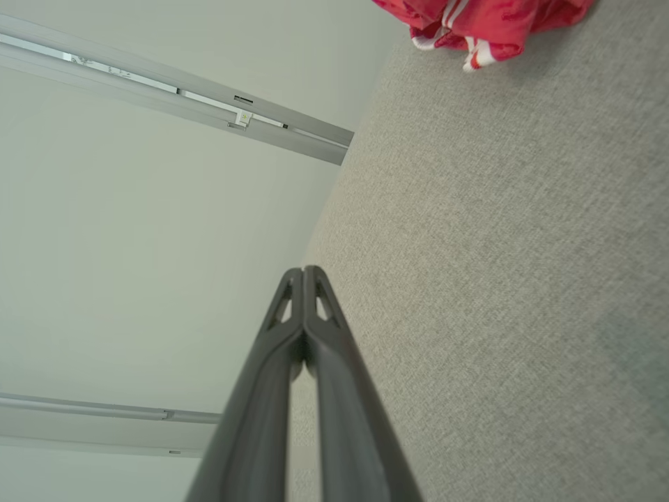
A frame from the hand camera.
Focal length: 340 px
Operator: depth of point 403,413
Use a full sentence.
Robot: The camera is separated from point 403,413 by 8.5 inches.
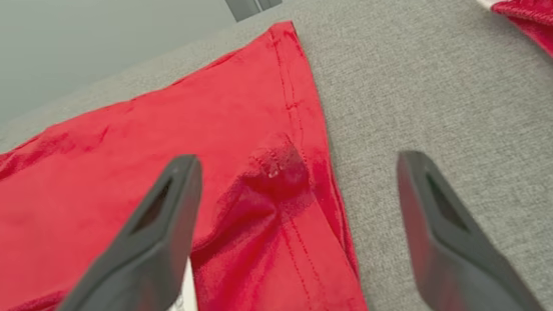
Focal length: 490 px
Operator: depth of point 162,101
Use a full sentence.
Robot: The camera is separated from point 162,101 by 12.7 inches.
